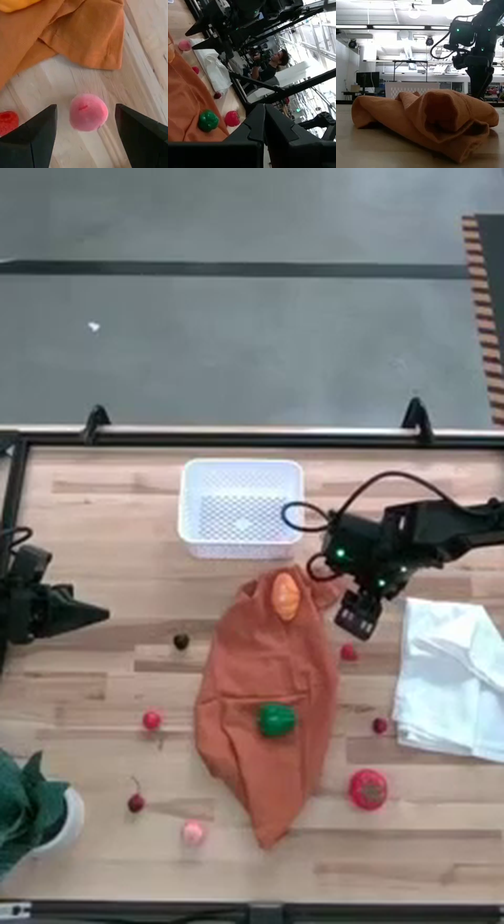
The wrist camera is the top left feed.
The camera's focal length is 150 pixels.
[INFO] wrist cam up-down from the gripper axis to the pink fruit at (x=88, y=112): 0.5 centimeters down
